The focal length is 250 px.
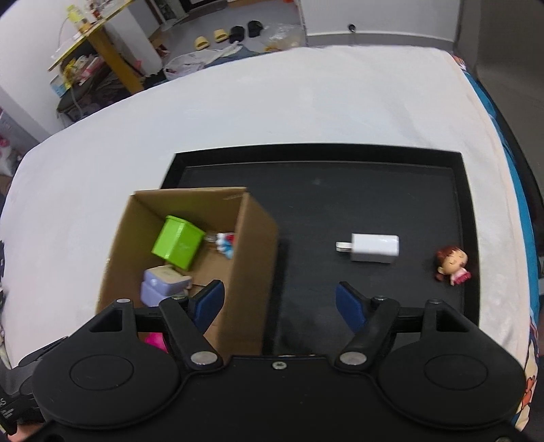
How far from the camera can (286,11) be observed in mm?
1529

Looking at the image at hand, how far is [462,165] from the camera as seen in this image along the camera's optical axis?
0.820 feet

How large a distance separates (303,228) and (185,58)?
60.99 inches

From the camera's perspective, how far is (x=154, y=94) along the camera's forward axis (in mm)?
540

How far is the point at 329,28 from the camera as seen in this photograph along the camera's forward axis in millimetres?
1108

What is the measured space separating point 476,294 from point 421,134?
0.233 metres

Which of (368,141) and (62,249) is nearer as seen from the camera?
(368,141)

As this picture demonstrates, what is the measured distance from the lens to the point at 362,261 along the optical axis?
0.268 m

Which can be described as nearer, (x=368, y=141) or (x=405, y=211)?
(x=405, y=211)

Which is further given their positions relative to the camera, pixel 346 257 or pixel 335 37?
pixel 335 37

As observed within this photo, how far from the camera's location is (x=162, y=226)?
11.99 inches

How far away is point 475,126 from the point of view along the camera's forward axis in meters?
0.288

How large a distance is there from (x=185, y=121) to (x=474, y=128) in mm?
516

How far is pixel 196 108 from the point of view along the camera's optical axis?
0.455 metres

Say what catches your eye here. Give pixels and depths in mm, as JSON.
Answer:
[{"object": "white charger", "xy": [374, 248], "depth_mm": 237}]

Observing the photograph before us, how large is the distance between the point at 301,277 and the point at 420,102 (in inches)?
13.12

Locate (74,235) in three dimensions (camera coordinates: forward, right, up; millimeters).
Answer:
(413, -439, -24)

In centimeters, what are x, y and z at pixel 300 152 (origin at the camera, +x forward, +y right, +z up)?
(32.7, 2.8, 9.5)
